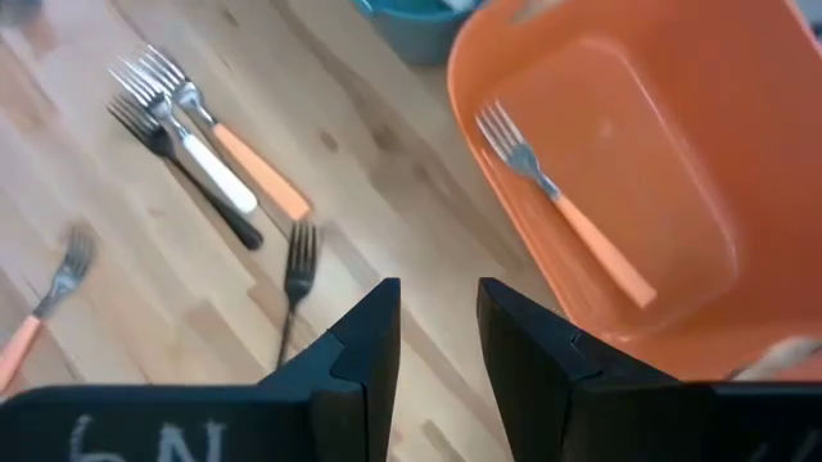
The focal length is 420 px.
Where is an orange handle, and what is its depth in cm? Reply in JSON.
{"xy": [275, 185], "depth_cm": 36.3}
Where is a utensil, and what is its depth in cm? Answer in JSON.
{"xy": [141, 123], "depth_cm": 37.2}
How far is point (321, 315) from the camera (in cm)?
36.1
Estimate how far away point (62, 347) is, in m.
0.374
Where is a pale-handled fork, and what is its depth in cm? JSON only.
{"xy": [497, 127], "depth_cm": 34.8}
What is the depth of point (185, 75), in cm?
37.0
